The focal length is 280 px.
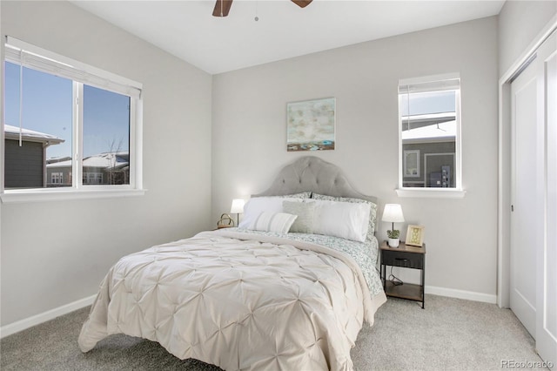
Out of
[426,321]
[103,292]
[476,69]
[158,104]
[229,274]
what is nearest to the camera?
[229,274]

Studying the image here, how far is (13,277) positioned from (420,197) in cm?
376

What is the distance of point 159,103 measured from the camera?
339cm

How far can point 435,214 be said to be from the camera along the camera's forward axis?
294cm

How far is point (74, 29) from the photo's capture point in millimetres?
2545

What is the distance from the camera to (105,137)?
116 inches

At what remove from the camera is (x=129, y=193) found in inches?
119

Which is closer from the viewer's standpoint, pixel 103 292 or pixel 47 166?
pixel 103 292

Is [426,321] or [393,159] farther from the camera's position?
[393,159]

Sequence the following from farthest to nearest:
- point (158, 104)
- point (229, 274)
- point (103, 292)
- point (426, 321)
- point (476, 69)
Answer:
point (158, 104)
point (476, 69)
point (426, 321)
point (103, 292)
point (229, 274)

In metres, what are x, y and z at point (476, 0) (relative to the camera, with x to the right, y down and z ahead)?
(1.77, -1.65, 2.48)

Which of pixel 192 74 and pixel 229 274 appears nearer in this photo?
pixel 229 274

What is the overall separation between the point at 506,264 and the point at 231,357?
8.81ft

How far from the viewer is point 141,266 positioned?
1821 millimetres

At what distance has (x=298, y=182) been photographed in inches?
139

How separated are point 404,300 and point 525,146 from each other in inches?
68.2

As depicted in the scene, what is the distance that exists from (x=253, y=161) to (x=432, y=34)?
256 centimetres

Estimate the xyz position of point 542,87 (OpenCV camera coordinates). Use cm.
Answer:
(177, -66, 186)

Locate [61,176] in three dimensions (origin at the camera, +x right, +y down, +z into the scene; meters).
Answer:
(-2.02, -0.08, 2.57)

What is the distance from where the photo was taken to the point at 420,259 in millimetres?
2629

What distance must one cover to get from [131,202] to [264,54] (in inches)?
95.6

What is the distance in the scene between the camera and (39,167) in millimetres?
2424

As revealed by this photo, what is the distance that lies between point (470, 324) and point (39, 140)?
4.00 meters
